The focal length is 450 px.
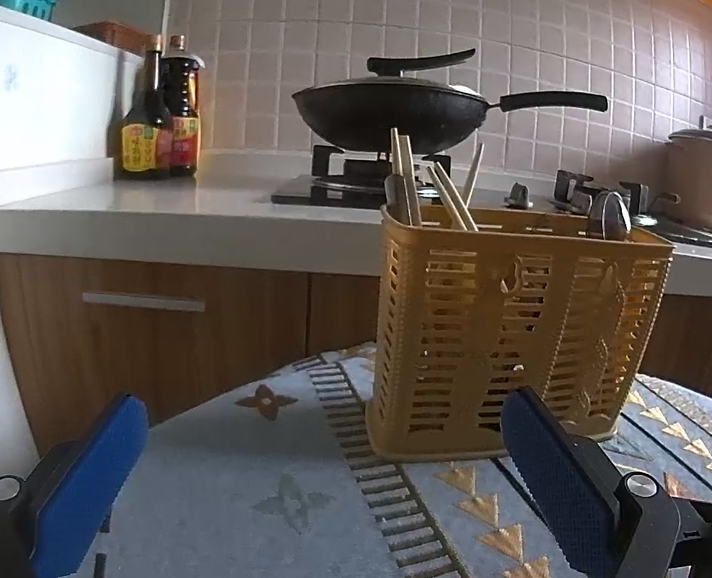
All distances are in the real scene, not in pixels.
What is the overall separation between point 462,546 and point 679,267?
432 mm

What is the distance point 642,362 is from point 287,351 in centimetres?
44.4

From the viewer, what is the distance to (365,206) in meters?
0.498

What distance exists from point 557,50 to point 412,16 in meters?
0.369

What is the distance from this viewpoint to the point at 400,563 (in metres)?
0.186

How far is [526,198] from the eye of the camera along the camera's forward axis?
0.533 metres

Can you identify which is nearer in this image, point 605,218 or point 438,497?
point 438,497

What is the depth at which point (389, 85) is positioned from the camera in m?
0.535

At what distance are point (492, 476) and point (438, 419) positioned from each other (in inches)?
2.04

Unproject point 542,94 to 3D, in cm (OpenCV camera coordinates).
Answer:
(28.8, -29.2, 58.6)

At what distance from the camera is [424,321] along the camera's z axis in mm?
229

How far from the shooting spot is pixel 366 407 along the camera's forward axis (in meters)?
0.308

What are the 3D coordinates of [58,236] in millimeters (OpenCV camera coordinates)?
(-315, -54, 391)

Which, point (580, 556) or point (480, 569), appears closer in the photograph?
point (580, 556)

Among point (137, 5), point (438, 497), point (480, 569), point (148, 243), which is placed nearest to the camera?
point (480, 569)

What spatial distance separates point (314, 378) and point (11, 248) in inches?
14.90

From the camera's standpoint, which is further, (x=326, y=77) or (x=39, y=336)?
(x=326, y=77)

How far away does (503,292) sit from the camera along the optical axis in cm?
22.4

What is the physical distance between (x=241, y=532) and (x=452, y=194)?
0.751 feet

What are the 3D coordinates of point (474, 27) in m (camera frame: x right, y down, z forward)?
(0.284, -0.598, 0.872)

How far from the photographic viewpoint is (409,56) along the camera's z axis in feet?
2.925

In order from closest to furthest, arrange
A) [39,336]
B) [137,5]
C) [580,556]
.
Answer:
[580,556]
[39,336]
[137,5]

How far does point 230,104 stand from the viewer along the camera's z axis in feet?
2.974
